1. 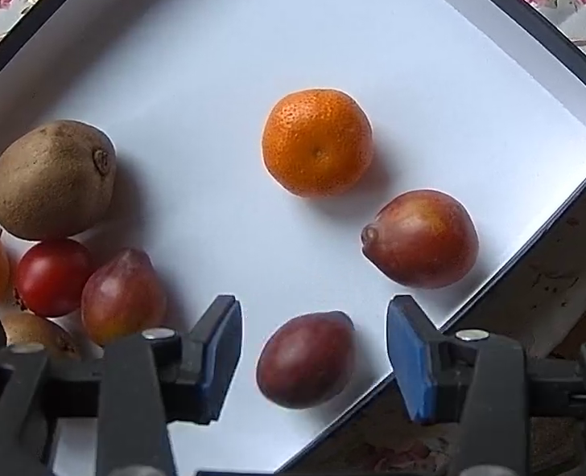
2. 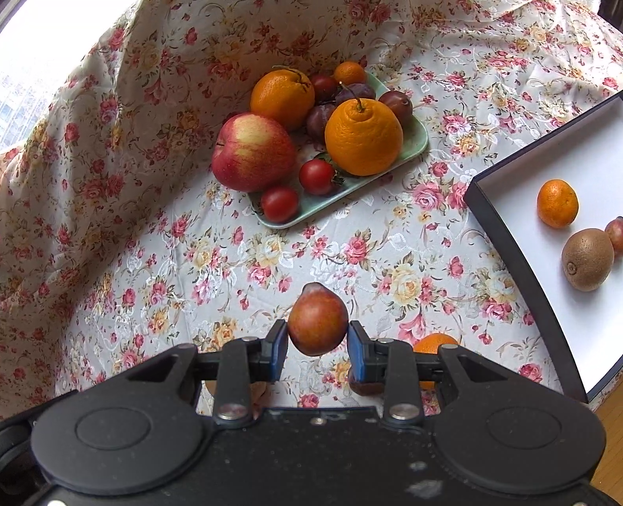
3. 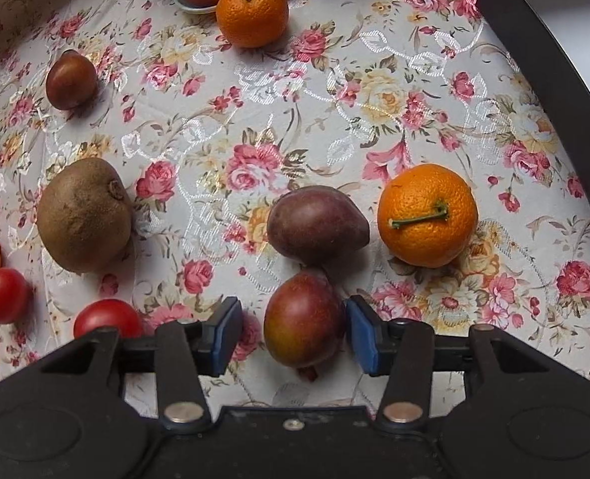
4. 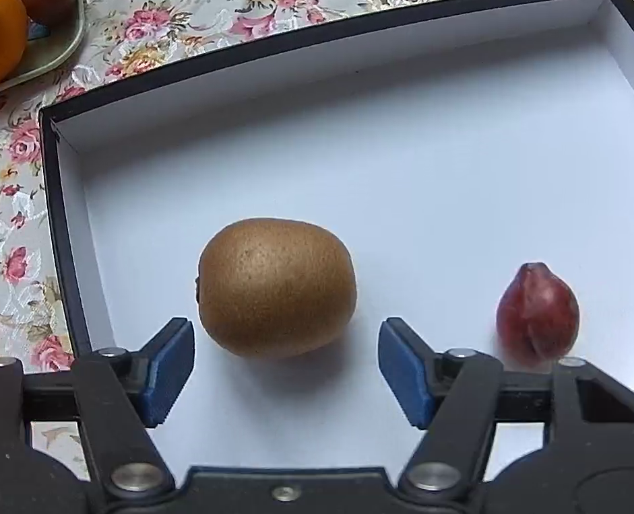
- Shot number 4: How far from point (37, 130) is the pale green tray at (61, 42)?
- It comes to 61mm.
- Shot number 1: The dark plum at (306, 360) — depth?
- Somewhere near 201mm.
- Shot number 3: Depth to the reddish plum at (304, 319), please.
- It's 123mm away.
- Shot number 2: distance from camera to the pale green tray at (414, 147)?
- I'd estimate 263mm.
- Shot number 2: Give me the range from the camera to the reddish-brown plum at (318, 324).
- 120mm from the camera.
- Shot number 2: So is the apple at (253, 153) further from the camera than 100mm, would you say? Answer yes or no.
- yes
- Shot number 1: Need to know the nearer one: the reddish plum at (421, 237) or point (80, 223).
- It looks like the reddish plum at (421, 237) is nearer.
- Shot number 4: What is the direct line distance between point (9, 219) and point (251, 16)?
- About 171mm, straight-line.
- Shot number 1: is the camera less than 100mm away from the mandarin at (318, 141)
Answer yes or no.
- no
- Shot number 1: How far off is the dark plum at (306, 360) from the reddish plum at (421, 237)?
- It's about 57mm.
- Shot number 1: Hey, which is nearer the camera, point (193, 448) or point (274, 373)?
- That's point (274, 373).
